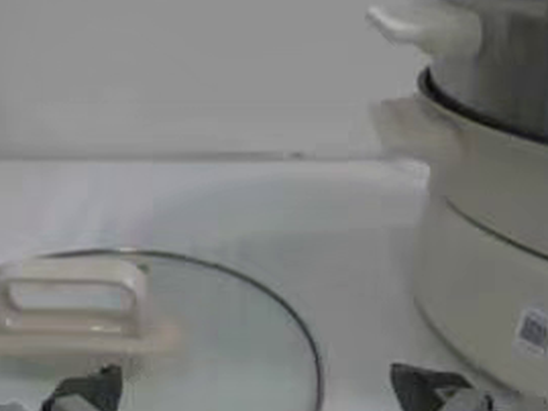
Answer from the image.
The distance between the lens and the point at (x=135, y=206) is 60.2cm.
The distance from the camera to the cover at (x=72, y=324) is 36.5cm.
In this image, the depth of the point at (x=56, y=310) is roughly 37.1cm.
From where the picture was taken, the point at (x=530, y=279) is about 34.0cm away.
